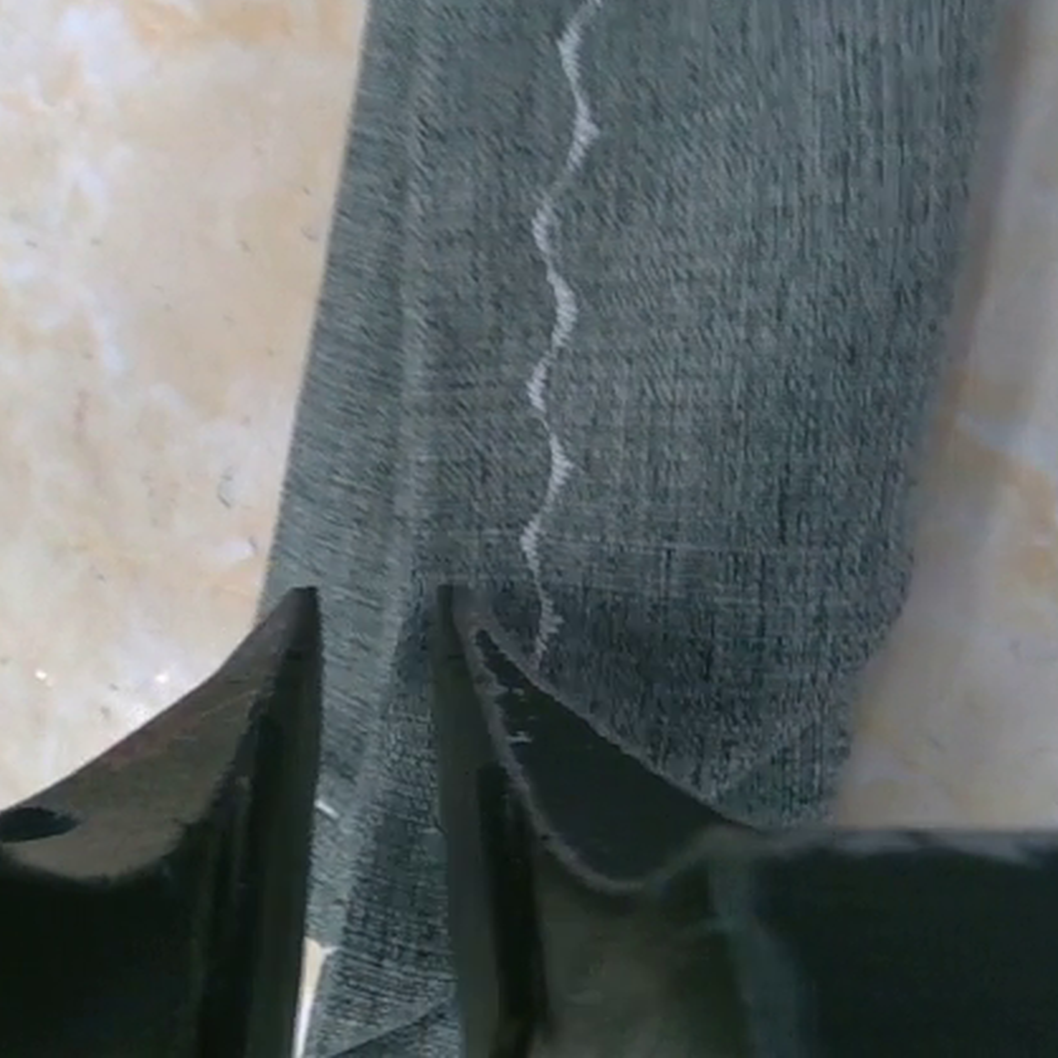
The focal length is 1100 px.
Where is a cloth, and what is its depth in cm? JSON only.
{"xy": [641, 267], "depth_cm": 14.0}
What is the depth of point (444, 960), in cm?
15.1
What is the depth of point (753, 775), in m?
0.148
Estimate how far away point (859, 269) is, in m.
0.130
